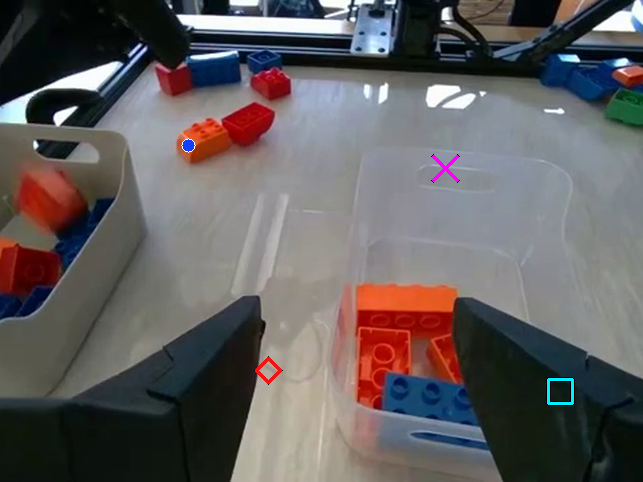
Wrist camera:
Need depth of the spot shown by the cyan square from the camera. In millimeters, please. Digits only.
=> 66
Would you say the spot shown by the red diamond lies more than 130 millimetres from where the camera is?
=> Yes.
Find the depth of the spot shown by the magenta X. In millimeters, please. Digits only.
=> 316
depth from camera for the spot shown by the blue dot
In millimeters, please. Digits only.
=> 429
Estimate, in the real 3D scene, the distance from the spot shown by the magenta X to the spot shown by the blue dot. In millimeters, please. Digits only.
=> 253
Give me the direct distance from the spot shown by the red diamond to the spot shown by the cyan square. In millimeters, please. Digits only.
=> 233
